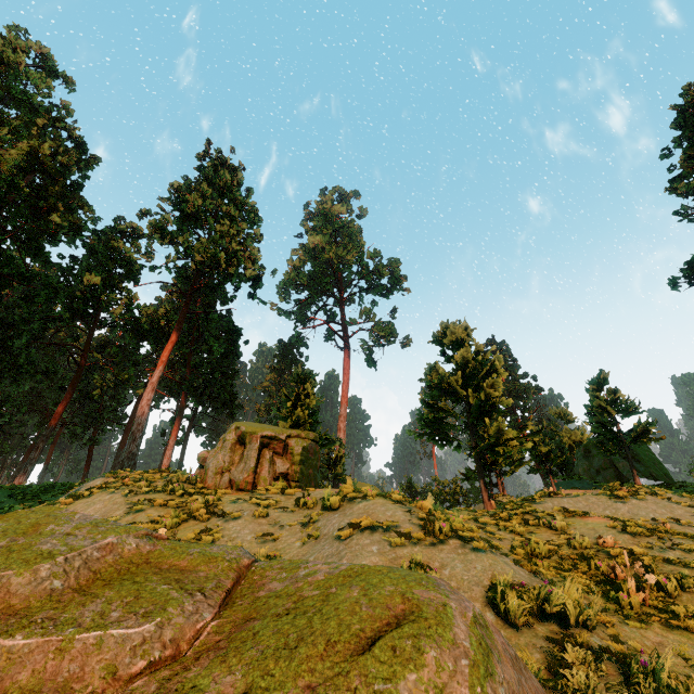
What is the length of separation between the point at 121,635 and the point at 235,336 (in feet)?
116

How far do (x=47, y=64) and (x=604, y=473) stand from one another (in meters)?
60.5

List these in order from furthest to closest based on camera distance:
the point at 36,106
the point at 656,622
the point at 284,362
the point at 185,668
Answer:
the point at 284,362
the point at 36,106
the point at 656,622
the point at 185,668

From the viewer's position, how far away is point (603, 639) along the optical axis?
16.5 feet

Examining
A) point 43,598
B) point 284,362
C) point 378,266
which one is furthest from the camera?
point 284,362

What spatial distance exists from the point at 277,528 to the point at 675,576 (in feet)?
28.4

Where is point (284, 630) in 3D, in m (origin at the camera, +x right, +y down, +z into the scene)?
(-0.36, 1.65, 2.02)

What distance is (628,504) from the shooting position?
1308 cm

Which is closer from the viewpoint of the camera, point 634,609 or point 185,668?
point 185,668

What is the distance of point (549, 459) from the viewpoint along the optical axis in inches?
776

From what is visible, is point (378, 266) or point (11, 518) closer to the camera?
point (11, 518)

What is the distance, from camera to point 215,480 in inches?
499

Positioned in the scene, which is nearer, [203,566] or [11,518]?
[203,566]

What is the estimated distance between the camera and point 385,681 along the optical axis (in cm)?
167

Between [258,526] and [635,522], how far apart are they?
35.5 feet

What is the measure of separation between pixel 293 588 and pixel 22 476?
110 ft

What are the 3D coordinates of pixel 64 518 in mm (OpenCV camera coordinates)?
(-2735, 1664, 3359)

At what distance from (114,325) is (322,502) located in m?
32.9

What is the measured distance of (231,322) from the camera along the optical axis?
119 ft

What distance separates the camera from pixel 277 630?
2027 millimetres

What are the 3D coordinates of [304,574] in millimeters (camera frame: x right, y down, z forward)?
(-327, 1734, 2648)

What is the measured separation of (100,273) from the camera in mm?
30594

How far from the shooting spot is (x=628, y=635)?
5402 mm
